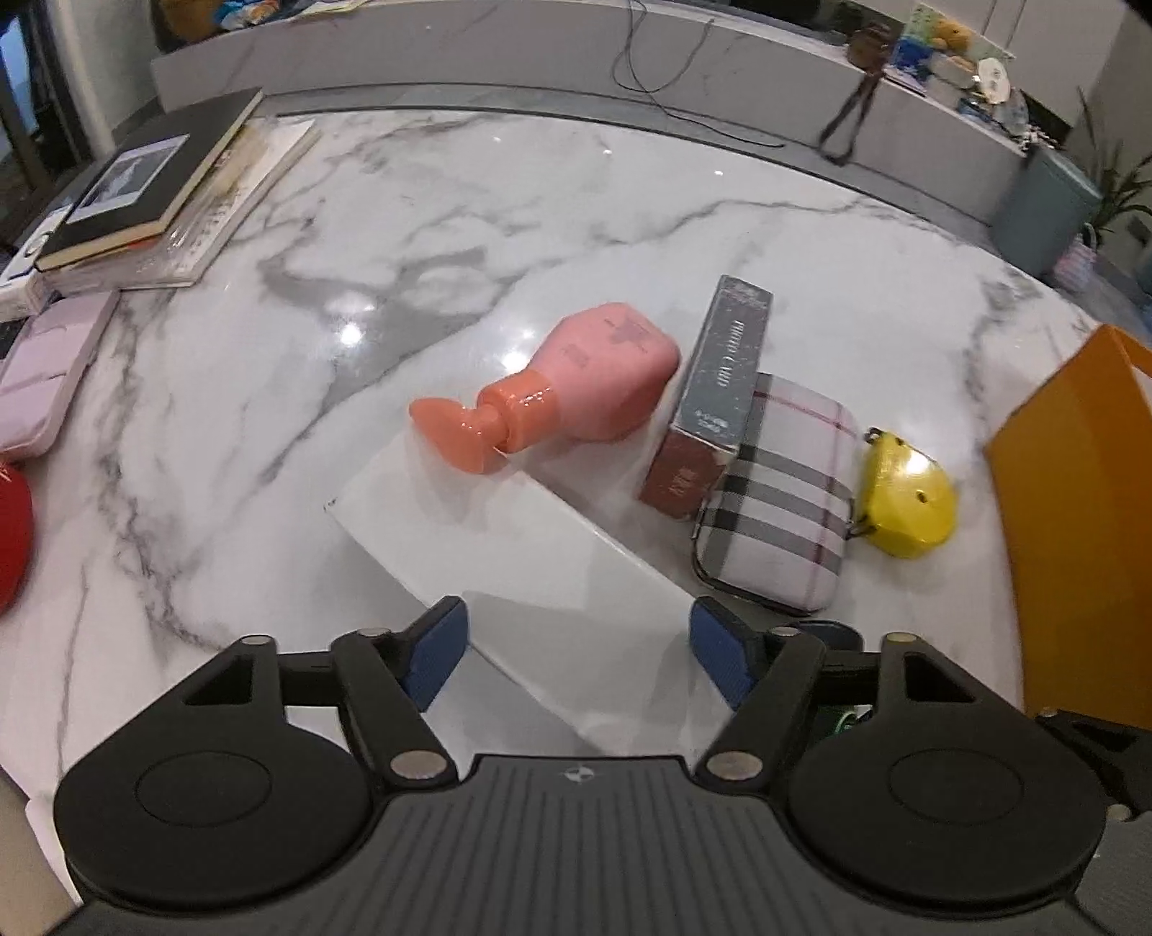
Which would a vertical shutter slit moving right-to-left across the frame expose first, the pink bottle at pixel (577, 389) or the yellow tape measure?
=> the yellow tape measure
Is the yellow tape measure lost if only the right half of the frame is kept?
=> no
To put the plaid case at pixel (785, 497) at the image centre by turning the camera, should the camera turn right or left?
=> right
